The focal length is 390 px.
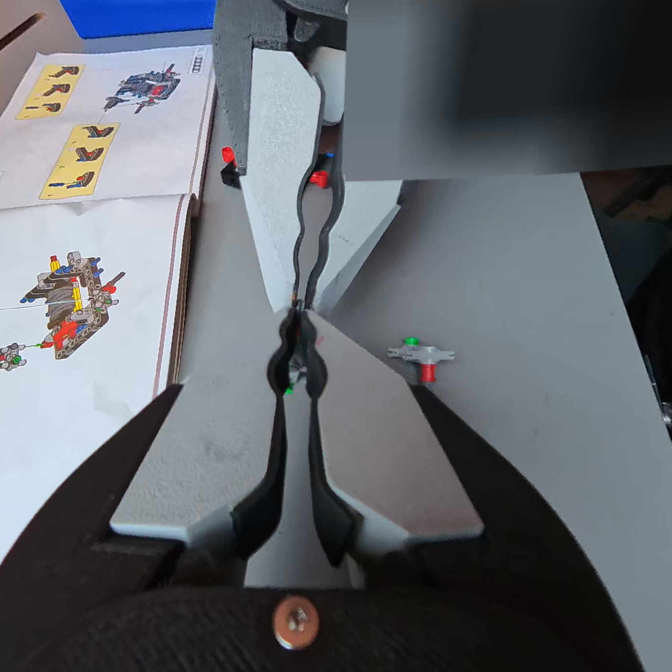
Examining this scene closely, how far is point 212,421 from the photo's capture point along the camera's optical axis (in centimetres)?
8.2

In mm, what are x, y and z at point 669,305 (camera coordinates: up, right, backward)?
(20, 230, -300)

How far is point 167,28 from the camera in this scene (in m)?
0.439

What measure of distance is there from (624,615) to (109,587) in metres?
0.174

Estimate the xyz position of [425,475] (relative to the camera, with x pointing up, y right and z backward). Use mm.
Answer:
(-27, 16, -75)

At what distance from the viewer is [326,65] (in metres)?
0.156

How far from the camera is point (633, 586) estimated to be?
0.150 meters

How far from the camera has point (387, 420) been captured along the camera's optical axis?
8.7 cm

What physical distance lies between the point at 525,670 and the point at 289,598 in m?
0.029

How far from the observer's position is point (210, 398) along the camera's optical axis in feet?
0.290

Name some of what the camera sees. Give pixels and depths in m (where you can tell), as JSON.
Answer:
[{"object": "open instruction booklet", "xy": [10, 337], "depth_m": 0.197}, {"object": "green pin", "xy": [289, 390]}, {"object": "grey table", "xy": [490, 286], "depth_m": 0.231}]

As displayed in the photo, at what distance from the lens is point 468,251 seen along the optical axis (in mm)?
246

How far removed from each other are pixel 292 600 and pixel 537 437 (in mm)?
161

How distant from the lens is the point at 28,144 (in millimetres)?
305
